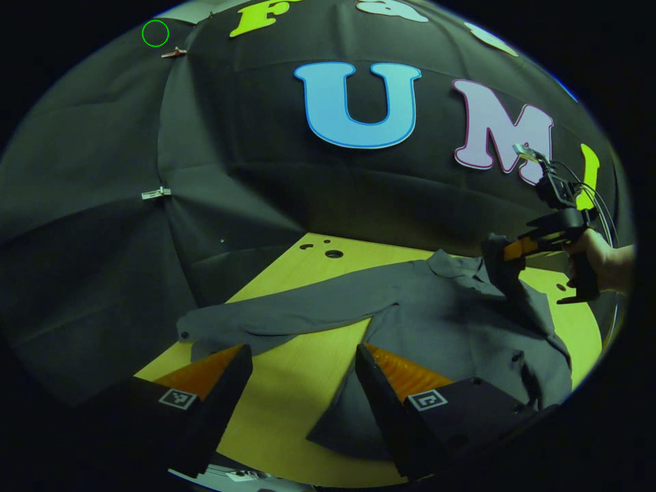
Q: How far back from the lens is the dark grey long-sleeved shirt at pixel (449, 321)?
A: Roughly 0.354 meters.
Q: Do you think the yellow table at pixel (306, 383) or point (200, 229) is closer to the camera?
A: The yellow table at pixel (306, 383).
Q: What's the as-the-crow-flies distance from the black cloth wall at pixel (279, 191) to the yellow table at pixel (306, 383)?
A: Roughly 0.609 meters.
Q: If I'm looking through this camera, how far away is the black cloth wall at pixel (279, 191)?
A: Roughly 0.671 meters.
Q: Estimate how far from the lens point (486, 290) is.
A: Roughly 0.445 meters.
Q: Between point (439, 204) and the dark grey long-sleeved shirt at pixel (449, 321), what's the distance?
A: Roughly 0.360 meters.
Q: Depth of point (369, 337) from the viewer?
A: Roughly 0.328 meters.
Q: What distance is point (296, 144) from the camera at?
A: Roughly 0.554 meters.
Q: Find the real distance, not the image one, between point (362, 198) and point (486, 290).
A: Roughly 0.453 meters.
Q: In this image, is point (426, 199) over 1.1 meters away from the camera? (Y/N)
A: N.
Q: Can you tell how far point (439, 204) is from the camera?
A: Roughly 0.550 meters.
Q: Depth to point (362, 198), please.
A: Roughly 0.616 meters.
